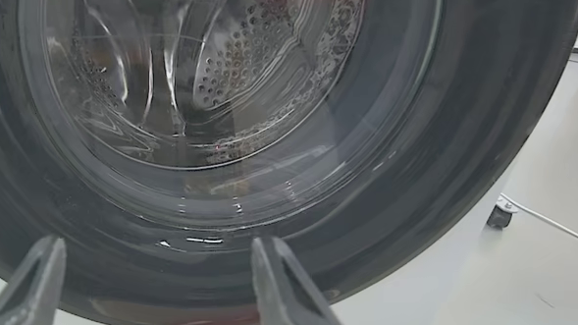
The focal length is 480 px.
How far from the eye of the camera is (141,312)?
1.266 ft

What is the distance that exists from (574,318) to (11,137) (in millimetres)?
1172

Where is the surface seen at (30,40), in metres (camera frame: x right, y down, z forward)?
(-0.166, -0.083, 0.295)

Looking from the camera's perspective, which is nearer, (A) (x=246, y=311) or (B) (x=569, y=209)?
(A) (x=246, y=311)

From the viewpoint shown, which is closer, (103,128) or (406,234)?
(103,128)

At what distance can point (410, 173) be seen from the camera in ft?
1.48

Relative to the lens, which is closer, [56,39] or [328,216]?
[56,39]

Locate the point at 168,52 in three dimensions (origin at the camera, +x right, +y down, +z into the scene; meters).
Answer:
(-0.092, -0.086, 0.374)

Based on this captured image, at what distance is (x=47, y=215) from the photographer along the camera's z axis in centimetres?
33.4

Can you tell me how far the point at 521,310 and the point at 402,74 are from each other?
33.20 inches

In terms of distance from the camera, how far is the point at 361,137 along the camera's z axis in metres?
0.45

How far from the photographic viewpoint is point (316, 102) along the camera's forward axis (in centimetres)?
44.1

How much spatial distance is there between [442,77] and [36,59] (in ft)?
1.01

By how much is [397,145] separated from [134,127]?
22.3 cm

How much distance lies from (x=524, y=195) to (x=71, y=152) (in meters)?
1.55

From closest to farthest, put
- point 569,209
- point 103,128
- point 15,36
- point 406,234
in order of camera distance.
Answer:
point 15,36, point 103,128, point 406,234, point 569,209

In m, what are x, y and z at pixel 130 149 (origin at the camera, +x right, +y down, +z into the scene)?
(-0.128, -0.013, 0.384)

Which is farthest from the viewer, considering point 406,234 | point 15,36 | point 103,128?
point 406,234

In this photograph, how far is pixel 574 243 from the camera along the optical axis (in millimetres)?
1439

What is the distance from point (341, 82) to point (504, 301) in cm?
85.4

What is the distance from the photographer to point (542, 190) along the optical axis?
1712 mm

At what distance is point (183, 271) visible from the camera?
40.0cm

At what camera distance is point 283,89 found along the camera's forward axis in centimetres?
42.8
